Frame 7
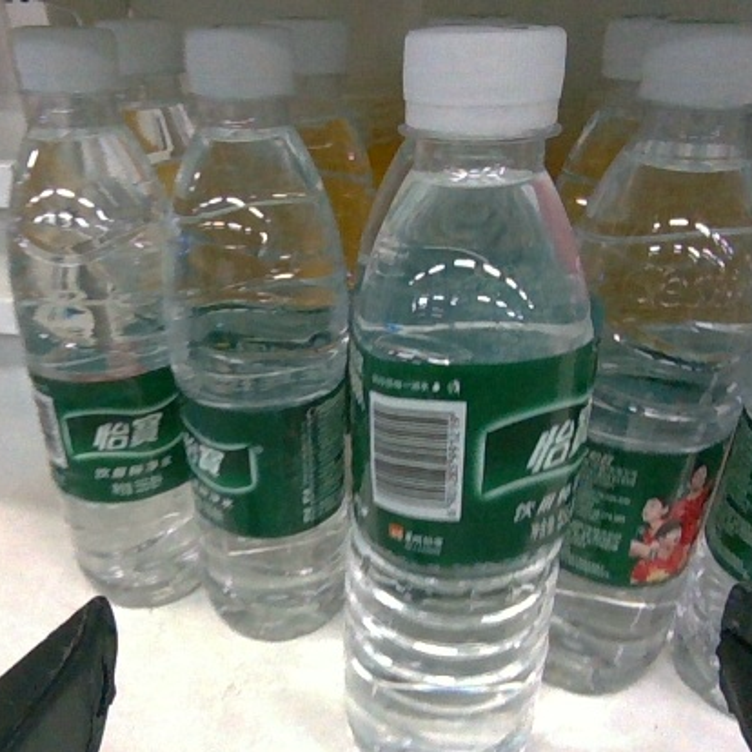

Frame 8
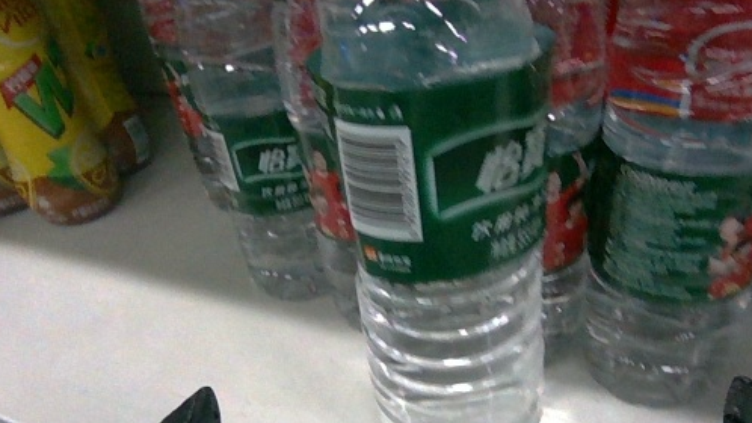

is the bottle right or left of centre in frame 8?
right
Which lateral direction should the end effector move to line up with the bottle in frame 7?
left
